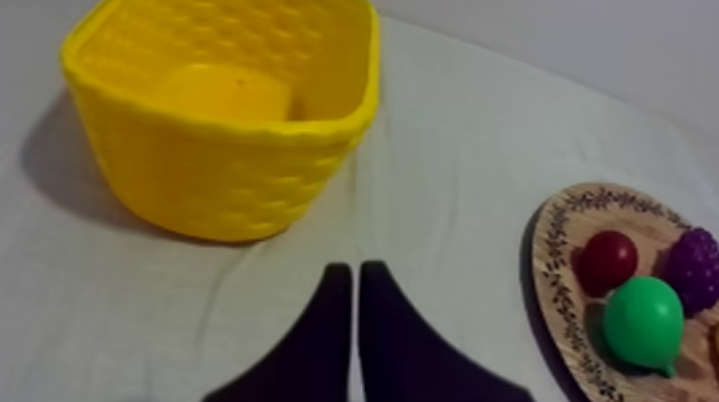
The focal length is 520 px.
The board located at (556, 265) from the spot at (574, 176), distance, in mm? Reply in plain English.
Somewhere around 153 mm.
The basket located at (227, 94) from the spot at (543, 256), distance, in mm? Reply in plain English.
Somewhere around 297 mm.
The spot at (657, 40) from the spot at (354, 77), distance, in mm? Reply in plain English.
Somewhere around 531 mm.
The spot at (640, 361) from the spot at (74, 67), distance, in mm? Reply in plain English.
Somewhere around 427 mm.
Estimate depth: the spot at (574, 176). (in mm) Reply in plain English.
That's 519 mm.
From where this photo was taken, how far away is the basket located at (227, 94), in mm? Reply in plain English.
I'd estimate 424 mm.
Tell me if the board located at (556, 265) is nearer to the camera than 600 mm.
Yes.
Which of the spot at (657, 40) and the spot at (217, 186) is at the greater distance from the camera? Reply in plain English.
The spot at (657, 40).
